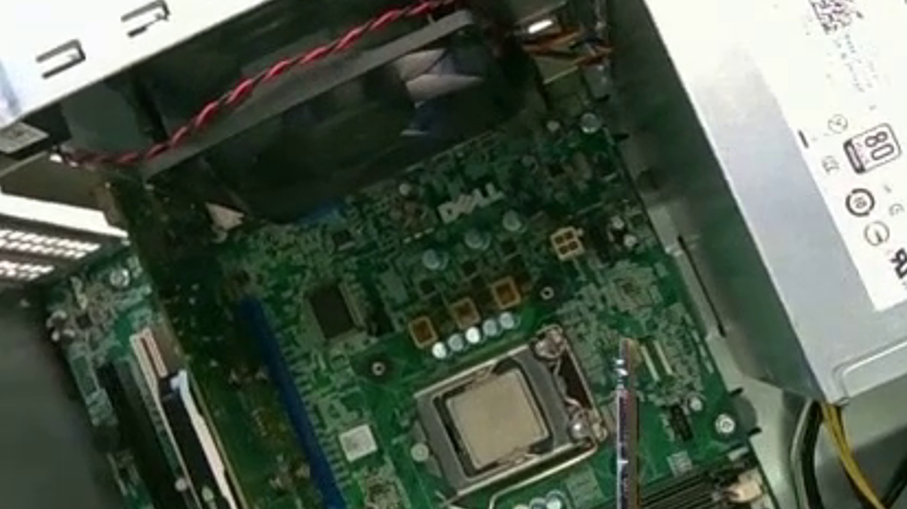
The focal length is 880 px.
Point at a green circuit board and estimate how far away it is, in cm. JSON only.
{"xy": [512, 246], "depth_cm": 34.9}
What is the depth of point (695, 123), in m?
0.215
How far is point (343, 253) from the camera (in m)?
0.354
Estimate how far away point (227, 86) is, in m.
0.212
